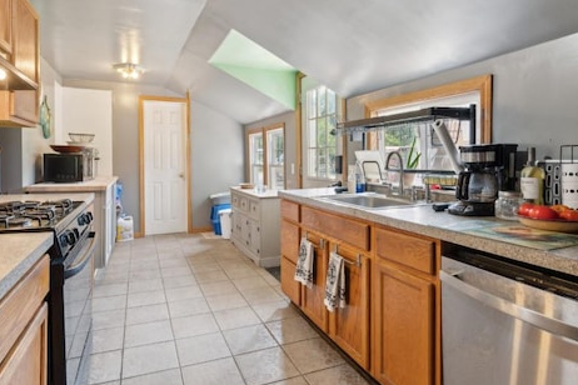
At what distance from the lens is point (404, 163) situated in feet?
8.24

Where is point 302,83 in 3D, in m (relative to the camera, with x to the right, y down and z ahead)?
(0.14, -1.27, 3.89)

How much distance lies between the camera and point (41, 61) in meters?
3.40

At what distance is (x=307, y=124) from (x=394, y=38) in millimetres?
1937

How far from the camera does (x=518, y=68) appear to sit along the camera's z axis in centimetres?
170

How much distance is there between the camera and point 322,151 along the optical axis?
147 inches

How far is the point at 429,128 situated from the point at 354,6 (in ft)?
3.00

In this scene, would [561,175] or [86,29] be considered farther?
[86,29]

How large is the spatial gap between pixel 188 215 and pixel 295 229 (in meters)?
3.19

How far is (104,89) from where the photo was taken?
4.57 metres

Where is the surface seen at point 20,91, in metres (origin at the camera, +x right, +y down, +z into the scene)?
(-1.71, -0.64, 2.03)

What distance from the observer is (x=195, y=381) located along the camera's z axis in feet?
6.07

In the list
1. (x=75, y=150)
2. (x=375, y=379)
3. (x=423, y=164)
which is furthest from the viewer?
(x=75, y=150)

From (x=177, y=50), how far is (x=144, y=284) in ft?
7.74

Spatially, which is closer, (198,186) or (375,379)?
(375,379)

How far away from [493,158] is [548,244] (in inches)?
25.4

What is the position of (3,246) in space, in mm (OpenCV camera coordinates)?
(-870, 163, 1003)

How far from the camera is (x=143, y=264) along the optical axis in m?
3.73

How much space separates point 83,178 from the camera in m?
3.43

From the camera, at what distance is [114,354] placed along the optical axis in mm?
2065

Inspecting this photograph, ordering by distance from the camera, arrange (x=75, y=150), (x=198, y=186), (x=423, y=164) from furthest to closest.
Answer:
(x=198, y=186) → (x=75, y=150) → (x=423, y=164)

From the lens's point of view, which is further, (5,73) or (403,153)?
(403,153)

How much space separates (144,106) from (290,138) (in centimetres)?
234
